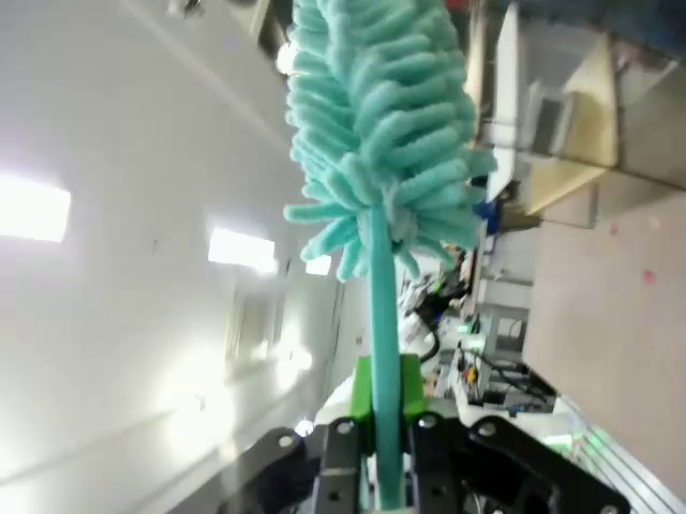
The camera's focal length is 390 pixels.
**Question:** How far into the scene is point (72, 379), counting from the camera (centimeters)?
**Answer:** around 145.6 centimeters

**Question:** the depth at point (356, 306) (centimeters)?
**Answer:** around 606.3 centimeters

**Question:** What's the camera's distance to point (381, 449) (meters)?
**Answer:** around 0.111 meters

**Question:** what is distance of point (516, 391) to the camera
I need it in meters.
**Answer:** around 2.116 meters

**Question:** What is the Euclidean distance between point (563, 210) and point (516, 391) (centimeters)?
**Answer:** around 161.8 centimeters

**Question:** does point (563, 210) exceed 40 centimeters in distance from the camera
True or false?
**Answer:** true

